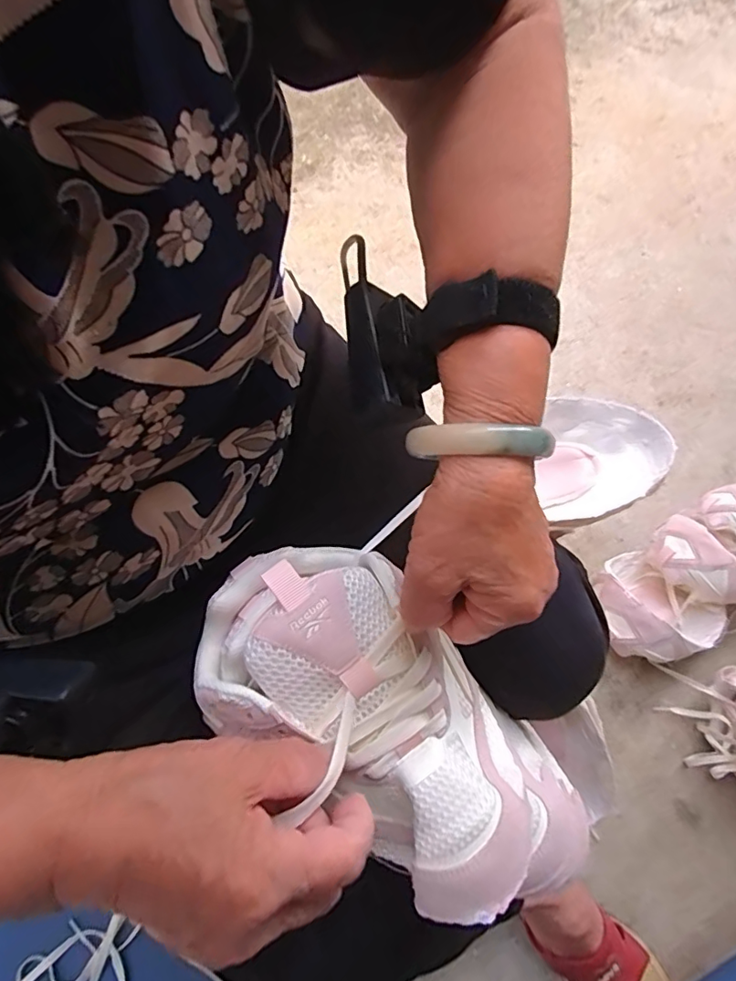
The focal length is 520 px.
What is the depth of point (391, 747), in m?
0.250
